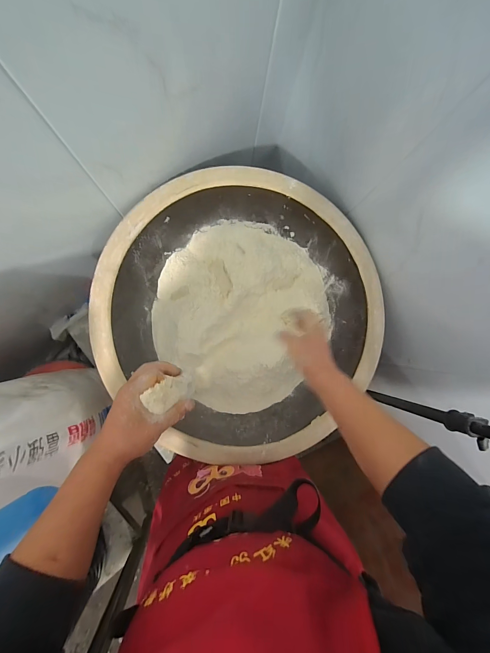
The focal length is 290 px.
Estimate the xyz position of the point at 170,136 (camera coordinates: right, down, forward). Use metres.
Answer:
(-0.136, -0.345, 0.525)

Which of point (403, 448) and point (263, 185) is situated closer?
point (403, 448)

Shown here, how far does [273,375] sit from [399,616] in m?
0.51

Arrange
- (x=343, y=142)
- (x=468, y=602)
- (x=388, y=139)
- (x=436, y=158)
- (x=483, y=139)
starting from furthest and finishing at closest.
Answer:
1. (x=343, y=142)
2. (x=388, y=139)
3. (x=436, y=158)
4. (x=483, y=139)
5. (x=468, y=602)

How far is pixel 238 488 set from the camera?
0.45 metres

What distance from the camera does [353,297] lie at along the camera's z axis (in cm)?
65.6

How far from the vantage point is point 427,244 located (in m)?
0.50

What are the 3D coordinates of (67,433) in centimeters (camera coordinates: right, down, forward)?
(-31.9, 19.3, 52.1)

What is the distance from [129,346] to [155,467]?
87.4 centimetres

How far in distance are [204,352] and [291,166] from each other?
1.884 ft

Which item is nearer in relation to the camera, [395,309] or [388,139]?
[388,139]

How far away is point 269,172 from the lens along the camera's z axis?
61.6cm

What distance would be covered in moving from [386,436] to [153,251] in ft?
1.85

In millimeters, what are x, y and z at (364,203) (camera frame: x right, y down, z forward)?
(248, -254, 598)

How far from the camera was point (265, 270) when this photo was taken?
716 millimetres

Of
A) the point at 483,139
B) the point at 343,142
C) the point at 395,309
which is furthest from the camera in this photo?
the point at 395,309

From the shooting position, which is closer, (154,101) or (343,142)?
(154,101)

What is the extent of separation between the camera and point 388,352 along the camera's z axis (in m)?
0.74

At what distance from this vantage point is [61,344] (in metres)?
0.89

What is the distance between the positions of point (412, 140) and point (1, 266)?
0.71m

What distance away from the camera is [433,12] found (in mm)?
344

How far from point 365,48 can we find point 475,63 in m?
0.20

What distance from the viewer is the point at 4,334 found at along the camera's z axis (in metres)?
0.72
